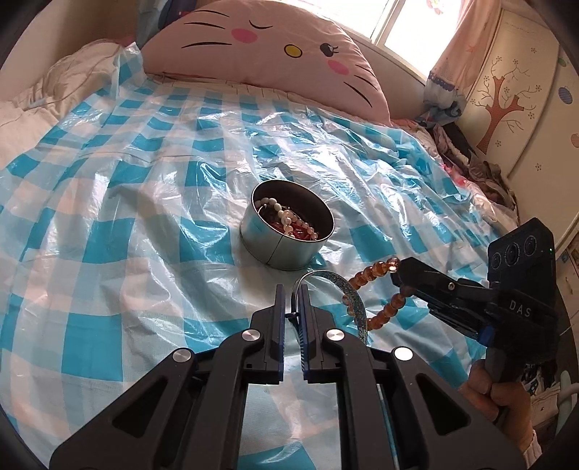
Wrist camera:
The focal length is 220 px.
The nearer to the camera, of point [128, 221] and point [187, 321], is point [187, 321].
Point [128, 221] lies at a distance from point [446, 193] of about 75 cm.
Of the two, point [236, 257] and point [406, 263], the one nearest the camera is point [406, 263].
Relative to the camera, point [283, 89] sits at a depth of 73 cm.
From point [236, 257] to point [341, 226] it is 16 cm.
